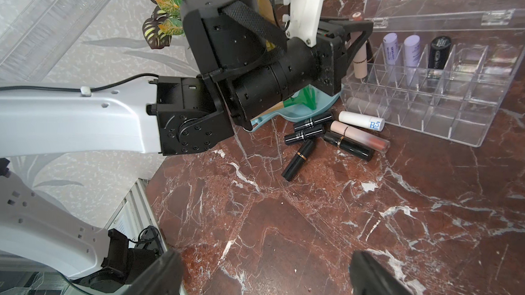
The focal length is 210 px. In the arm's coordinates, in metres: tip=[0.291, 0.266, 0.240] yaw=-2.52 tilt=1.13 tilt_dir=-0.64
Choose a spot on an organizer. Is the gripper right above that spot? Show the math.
Organizer: pixel (493, 21)
Where the gripper would land: (366, 276)
Gap right in the image ≈ 0.192 m
Gap up in the image ≈ 0.208 m
Image right, in the arm's axes = (cos(yaw), sin(yaw)) = (cos(-2.52), sin(-2.52)) = (-0.813, -0.582)
Image up, in the arm's axes = (-sin(yaw), cos(yaw)) = (0.582, -0.813)
Move = gap right × image right + gap up × image up = 0.192 × (-0.813, -0.582) + 0.208 × (0.582, -0.813) = (-0.035, -0.281) m
Target = tip + move = (0.291, 0.266) + (-0.035, -0.281) = (0.256, -0.015) m
Length of the move = √((-0.035)² + (-0.281)²) = 0.283 m
Lined up (within 0.02 m)? 0.283 ≥ 0.02, so no
